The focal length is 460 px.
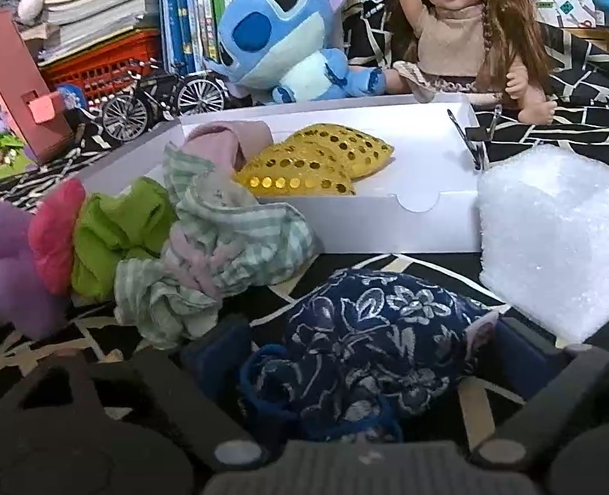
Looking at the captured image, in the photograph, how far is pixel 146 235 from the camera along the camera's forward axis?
0.21 m

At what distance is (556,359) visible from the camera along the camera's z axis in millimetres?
100

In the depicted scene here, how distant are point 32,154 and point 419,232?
56.2 cm

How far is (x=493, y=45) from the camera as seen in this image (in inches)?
16.66

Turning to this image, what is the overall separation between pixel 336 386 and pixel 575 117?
0.42 meters

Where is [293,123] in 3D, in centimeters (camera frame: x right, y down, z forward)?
(-1.2, -12.3, 44.3)

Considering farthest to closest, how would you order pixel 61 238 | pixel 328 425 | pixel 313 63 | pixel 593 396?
pixel 313 63
pixel 61 238
pixel 328 425
pixel 593 396

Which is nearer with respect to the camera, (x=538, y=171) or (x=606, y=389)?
(x=606, y=389)

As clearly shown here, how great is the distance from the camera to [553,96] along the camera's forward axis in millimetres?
449

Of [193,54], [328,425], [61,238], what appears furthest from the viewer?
[193,54]

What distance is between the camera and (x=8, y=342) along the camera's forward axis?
0.696 ft

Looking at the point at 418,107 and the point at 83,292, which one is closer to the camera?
the point at 83,292

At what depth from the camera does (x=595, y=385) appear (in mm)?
73

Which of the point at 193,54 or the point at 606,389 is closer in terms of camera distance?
the point at 606,389

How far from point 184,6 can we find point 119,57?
121 mm

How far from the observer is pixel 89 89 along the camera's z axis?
0.63 meters

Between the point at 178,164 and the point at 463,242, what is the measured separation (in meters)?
0.14

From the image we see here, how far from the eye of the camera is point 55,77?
2.045 feet

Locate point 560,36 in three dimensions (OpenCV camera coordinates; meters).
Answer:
(0.316, -0.265, 0.459)

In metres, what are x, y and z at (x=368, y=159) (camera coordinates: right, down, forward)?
(0.044, -0.062, 0.313)

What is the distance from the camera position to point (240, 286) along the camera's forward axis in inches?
8.05

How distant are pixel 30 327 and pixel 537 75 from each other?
48.0 cm

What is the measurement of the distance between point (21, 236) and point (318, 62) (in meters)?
0.38
